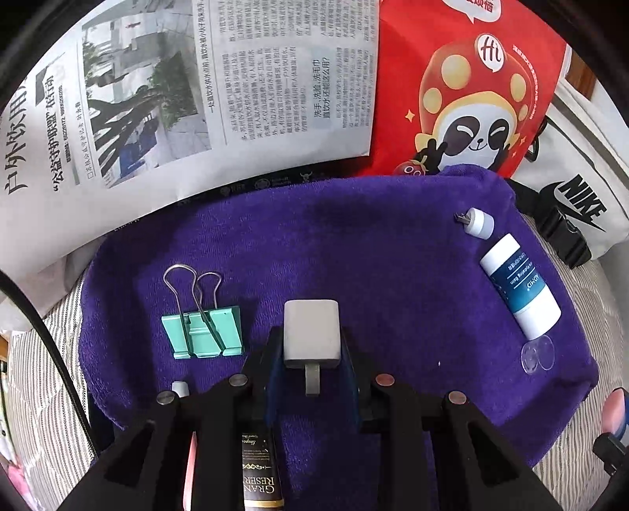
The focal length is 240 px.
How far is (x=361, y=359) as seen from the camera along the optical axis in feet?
0.299

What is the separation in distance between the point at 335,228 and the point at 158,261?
0.392 feet

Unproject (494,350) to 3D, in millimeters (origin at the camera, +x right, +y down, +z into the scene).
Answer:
(127, 53, 123)

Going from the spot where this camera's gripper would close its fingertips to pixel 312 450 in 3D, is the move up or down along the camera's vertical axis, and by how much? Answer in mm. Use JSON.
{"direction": "down", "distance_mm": 55}

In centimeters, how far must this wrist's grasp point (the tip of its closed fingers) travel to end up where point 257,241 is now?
6.6

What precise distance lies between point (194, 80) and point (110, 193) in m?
0.067

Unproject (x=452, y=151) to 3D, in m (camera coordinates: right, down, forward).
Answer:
(0.117, -0.099, 0.154)

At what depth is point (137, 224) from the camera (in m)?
0.123

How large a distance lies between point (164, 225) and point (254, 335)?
87 mm

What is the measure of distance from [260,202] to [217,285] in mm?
57

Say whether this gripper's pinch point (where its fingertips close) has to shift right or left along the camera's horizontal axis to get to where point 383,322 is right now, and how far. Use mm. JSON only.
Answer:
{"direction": "right", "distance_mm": 43}

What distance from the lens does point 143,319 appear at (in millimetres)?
123

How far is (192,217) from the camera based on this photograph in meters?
0.132

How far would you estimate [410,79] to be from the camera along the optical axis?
10.5 cm

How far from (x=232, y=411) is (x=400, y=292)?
11.9 cm

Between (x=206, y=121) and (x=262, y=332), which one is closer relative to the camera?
(x=206, y=121)

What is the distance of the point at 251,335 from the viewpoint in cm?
12.8

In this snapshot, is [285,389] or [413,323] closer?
[285,389]

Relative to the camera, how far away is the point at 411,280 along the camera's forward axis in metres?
0.149

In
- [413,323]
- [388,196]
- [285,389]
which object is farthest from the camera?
[388,196]

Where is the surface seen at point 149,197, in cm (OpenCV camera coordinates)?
(-8.1, -3.8, 9.8)

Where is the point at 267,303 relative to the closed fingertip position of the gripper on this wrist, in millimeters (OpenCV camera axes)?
(-24, -17, 8)

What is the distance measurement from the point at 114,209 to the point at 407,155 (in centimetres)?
19.0

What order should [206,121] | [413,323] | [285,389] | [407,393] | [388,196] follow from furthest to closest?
[388,196], [413,323], [285,389], [206,121], [407,393]

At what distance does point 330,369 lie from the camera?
120 mm

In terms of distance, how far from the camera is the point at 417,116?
0.420ft

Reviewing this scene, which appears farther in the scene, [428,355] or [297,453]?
[428,355]
